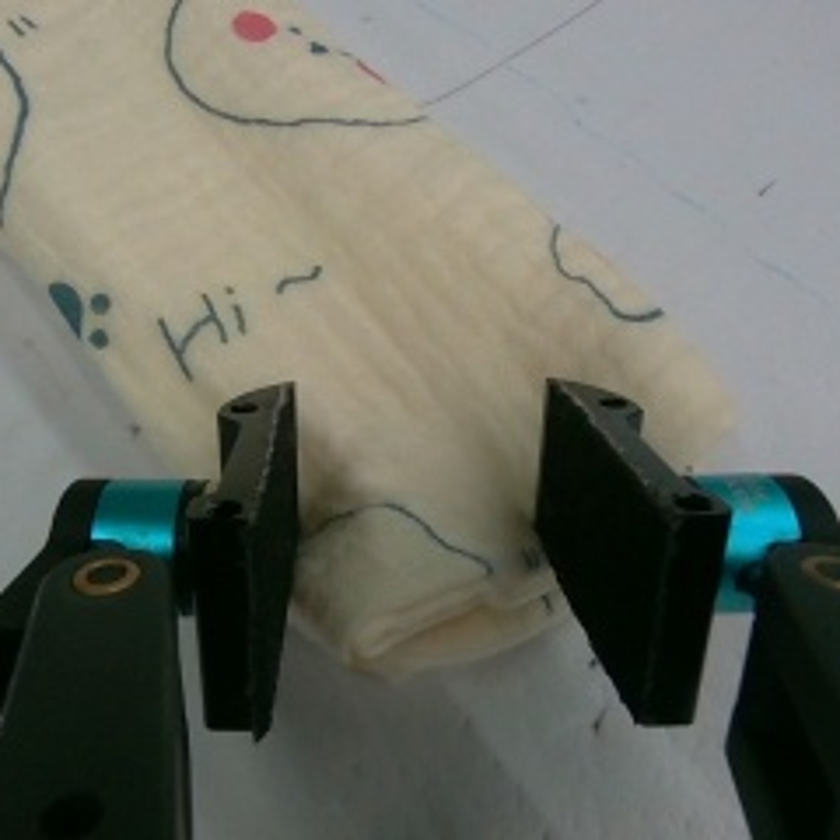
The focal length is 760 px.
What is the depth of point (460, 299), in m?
0.105
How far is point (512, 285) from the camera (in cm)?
10.4
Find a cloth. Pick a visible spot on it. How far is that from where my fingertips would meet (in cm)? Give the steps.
Where the fingertips would meet: pixel (402, 463), depth ≈ 11.2 cm
Cloth: pixel (264, 236), depth ≈ 11.5 cm
Ahead = object depth - fingertip depth = 11.5 - 11.2 = 0.3 cm
Right of the fingertips ≈ -2.1 cm
Down from the fingertips ≈ -3.4 cm
Distance = √(ahead² + right² + down²) = √(0.3² + (-2.1)² + (-3.4)²) = 4.0 cm
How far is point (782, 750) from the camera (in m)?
0.063
